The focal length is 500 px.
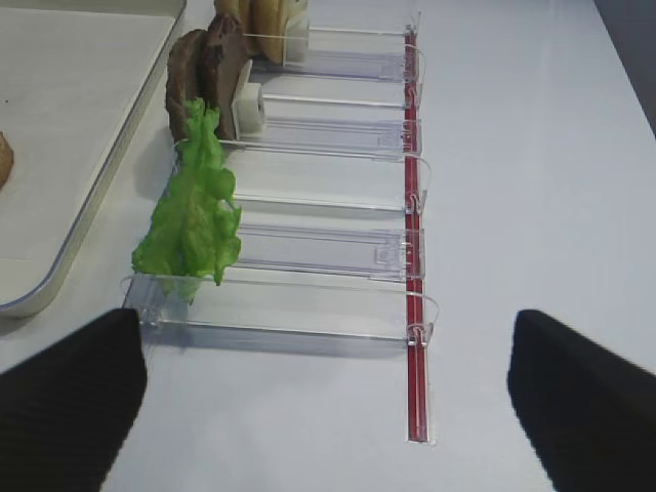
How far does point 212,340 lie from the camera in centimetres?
30.5

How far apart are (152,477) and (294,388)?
0.277 feet

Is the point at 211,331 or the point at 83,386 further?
the point at 211,331

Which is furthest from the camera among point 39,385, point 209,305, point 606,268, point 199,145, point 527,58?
point 527,58

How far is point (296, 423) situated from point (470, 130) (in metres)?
0.276

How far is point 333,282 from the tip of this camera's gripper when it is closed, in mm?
208

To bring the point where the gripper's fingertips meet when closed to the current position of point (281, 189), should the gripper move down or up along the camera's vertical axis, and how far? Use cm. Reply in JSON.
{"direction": "up", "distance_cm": 5.7}

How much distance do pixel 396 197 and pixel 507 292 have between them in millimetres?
105

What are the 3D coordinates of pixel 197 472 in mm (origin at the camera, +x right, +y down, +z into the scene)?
(-69, 125, 261)

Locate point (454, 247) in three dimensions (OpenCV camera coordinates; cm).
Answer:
(8.6, 1.2, 34.9)

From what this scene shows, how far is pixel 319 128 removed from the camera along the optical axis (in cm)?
42.1

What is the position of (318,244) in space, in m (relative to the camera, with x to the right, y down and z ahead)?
(-0.009, 0.010, 0.349)

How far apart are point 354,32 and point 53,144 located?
0.296 metres

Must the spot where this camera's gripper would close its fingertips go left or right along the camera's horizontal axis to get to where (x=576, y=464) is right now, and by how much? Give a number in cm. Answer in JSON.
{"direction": "right", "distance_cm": 4.6}

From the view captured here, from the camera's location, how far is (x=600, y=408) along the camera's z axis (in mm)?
86

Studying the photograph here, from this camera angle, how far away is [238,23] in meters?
0.370

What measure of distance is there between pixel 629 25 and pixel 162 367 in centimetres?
56.8

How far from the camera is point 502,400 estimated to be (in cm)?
28.5

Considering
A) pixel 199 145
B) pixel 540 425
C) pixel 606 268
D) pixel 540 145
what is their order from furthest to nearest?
1. pixel 540 145
2. pixel 606 268
3. pixel 199 145
4. pixel 540 425

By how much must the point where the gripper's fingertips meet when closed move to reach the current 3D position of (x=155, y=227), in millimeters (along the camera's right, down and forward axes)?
(-91, -27, 138)

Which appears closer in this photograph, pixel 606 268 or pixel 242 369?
pixel 242 369

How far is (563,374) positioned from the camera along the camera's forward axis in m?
0.097

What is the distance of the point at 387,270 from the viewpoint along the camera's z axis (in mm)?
337

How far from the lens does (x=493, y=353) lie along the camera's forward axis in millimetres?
302

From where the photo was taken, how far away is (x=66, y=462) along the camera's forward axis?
0.292 ft

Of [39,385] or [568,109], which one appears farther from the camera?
[568,109]

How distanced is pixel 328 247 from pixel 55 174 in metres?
0.216
